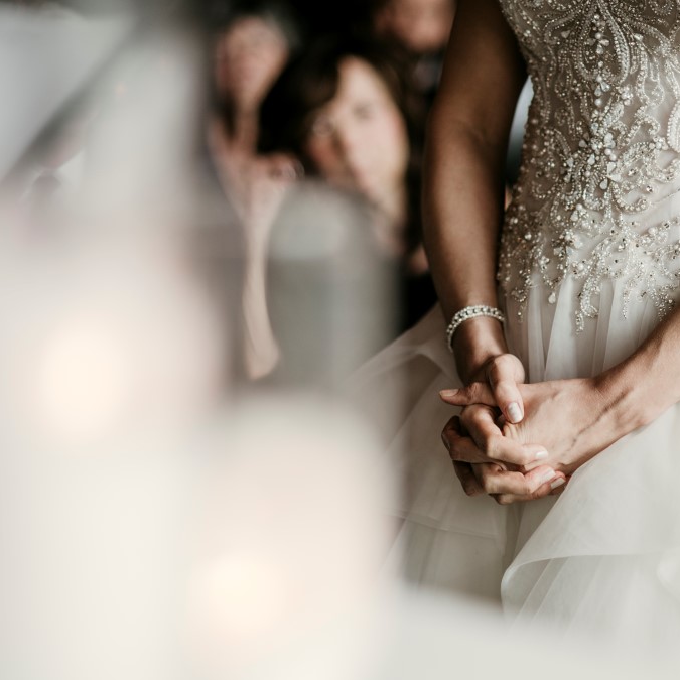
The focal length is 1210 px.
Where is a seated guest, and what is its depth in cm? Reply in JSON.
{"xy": [355, 145], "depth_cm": 172.2}
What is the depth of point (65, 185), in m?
1.783
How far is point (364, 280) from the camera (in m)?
1.753
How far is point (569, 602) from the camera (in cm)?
84.6
